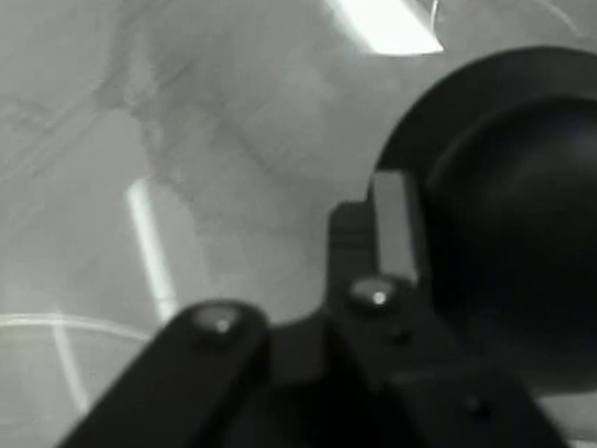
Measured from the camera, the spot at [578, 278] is 151 millimetres away.
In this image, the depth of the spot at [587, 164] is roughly 150 millimetres.
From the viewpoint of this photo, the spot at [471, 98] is 161 millimetres away.
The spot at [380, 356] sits 115 millimetres from the camera.
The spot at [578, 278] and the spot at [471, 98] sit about 33 millimetres from each other.
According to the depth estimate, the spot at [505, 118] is 153 millimetres from the camera.
